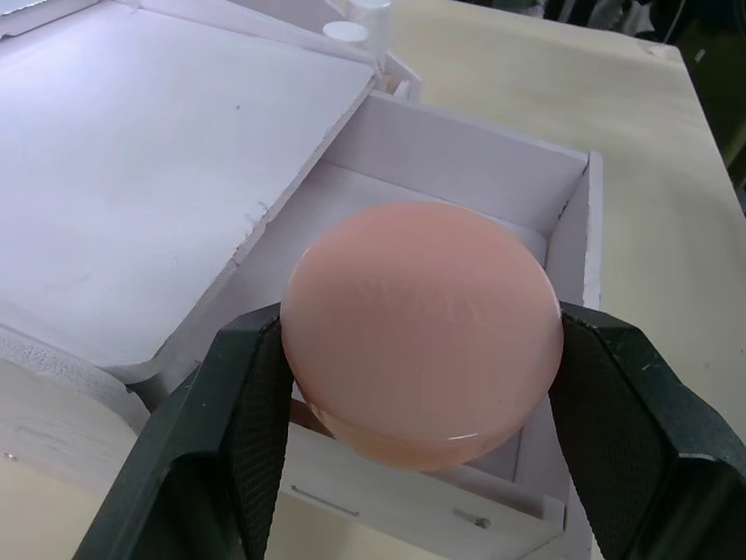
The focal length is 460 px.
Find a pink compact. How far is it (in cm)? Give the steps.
Position in the image: (421, 329)
Edge pixels: (355, 213), (490, 450)
Span in the image = sqrt((490 - 355)^2 + (450 - 213)^2) = 273 px
True span ≈ 5.6 cm
Distance = focal length * true span / span in the image = 460 * 5.6 / 273 = 9.4 cm
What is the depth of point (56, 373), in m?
0.09
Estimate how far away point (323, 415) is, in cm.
8.3
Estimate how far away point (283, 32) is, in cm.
19.3
